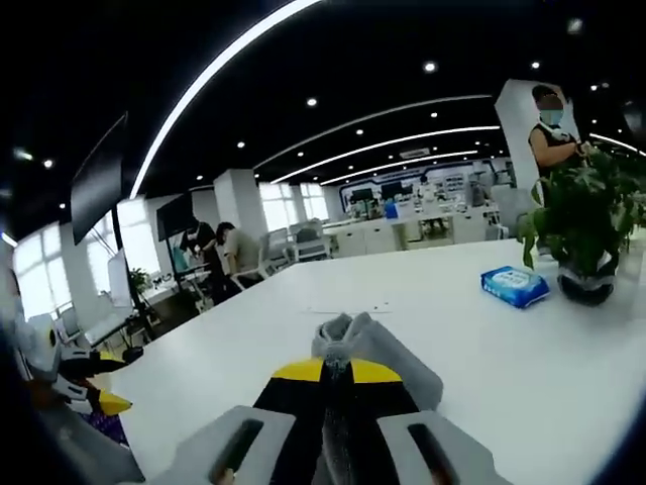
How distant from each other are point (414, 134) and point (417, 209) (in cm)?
239.1

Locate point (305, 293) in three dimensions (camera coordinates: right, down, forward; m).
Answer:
(-0.097, 0.125, 0.752)

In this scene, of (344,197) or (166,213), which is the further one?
(344,197)

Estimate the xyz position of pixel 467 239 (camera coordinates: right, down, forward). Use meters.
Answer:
(1.624, -0.223, 2.190)

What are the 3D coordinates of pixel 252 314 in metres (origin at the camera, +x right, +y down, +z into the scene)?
(-0.261, 0.184, 0.650)

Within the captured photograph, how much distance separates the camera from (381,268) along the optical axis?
858mm

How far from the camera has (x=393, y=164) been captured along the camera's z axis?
5.196 metres

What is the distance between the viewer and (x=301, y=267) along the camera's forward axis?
1229mm

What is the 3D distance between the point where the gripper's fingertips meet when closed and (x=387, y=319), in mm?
353

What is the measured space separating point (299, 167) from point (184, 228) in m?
4.101

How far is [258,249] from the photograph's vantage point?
2.069m

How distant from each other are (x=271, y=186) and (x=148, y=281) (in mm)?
3888

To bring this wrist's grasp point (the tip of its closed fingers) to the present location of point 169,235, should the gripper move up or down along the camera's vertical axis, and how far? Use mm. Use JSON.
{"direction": "up", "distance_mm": 262}

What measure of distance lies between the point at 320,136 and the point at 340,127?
1.599 ft

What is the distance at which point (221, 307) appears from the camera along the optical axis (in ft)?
2.580

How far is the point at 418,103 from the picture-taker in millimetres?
2812

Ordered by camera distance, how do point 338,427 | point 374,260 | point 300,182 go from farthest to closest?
point 300,182
point 374,260
point 338,427

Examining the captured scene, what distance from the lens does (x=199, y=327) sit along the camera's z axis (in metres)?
0.605

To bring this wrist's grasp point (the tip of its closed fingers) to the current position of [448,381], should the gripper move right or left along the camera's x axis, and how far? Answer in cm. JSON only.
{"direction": "right", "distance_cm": 15.0}

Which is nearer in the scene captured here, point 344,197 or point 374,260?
point 374,260

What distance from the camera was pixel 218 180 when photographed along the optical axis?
12.346ft

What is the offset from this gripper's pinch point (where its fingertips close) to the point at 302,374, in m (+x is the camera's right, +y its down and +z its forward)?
(-0.025, -0.004, -0.043)

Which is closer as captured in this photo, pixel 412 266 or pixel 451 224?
pixel 412 266

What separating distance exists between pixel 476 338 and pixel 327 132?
13.771 ft

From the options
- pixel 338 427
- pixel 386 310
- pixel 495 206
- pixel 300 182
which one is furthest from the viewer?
pixel 300 182

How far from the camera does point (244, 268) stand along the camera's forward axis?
2008mm

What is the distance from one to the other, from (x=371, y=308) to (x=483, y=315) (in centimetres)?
27.7
